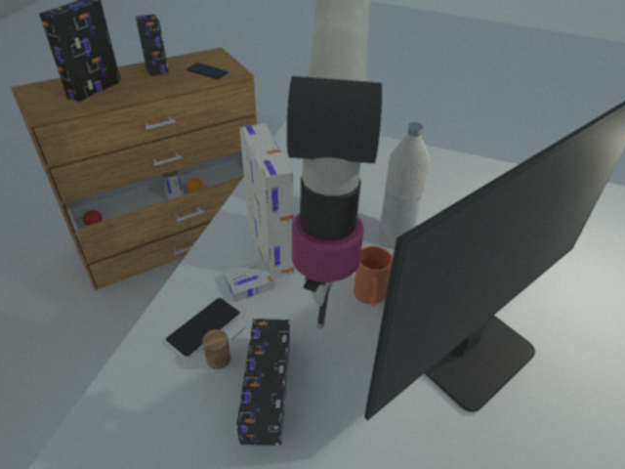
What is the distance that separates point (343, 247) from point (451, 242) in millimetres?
136

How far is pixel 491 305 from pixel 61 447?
29.59 inches

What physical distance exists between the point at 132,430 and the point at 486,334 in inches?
26.78

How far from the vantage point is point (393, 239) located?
1.182 metres

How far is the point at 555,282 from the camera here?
1.131 metres

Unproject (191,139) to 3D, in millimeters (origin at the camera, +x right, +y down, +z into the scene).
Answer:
(-465, -369, 2003)

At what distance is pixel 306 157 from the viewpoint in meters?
0.504

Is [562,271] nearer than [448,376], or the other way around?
[448,376]

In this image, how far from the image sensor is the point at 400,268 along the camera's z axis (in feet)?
1.789

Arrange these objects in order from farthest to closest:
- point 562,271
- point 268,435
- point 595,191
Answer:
1. point 562,271
2. point 595,191
3. point 268,435

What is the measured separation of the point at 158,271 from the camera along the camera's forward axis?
2302mm

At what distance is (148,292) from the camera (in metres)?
2.210

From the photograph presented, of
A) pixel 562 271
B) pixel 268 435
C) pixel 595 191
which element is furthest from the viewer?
pixel 562 271

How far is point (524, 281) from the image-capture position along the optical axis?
3.060ft

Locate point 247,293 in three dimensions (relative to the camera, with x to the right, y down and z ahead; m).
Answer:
(-0.135, 0.124, 1.076)

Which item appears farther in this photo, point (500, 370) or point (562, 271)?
point (562, 271)

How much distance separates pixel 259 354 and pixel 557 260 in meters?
0.625

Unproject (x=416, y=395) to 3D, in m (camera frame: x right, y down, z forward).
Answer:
(0.191, 0.295, 0.922)

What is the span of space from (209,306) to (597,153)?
2.531 ft

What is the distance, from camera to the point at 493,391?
917mm

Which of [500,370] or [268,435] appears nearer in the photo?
[268,435]

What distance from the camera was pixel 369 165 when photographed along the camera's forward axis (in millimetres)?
1455

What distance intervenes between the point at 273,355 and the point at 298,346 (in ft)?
0.347
